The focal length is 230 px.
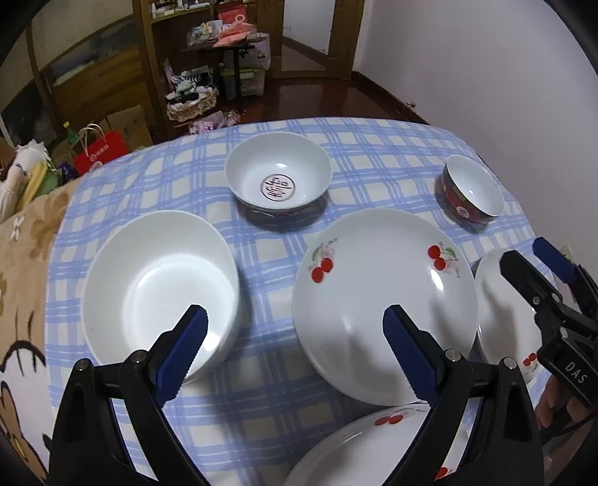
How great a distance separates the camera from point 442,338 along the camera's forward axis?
7.12 inches

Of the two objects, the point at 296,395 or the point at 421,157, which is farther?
the point at 421,157

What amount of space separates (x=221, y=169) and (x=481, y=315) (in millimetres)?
378

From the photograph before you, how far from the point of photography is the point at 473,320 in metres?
0.167

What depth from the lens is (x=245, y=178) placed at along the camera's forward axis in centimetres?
25.8

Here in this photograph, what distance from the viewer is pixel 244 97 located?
4.175ft

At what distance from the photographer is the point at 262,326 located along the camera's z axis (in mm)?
193

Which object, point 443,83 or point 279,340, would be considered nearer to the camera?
point 279,340

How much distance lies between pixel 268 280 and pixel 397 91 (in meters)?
1.762

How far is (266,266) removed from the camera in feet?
0.718

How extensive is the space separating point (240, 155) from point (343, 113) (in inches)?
52.65

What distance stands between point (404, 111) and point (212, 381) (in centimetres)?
177.3

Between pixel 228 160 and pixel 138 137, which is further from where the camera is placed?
pixel 138 137

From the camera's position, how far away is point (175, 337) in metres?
0.077

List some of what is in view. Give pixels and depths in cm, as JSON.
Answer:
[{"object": "checked tablecloth", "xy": [355, 161], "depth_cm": 30.6}, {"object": "big cherry plate", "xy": [385, 299], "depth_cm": 20.6}, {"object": "plain white bowl", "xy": [157, 284], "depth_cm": 20.6}]

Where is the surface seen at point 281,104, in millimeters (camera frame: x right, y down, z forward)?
(-92, -885, 1280)

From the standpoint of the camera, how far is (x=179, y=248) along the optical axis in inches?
8.44

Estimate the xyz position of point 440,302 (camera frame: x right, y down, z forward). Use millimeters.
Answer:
(149, 61, 199)
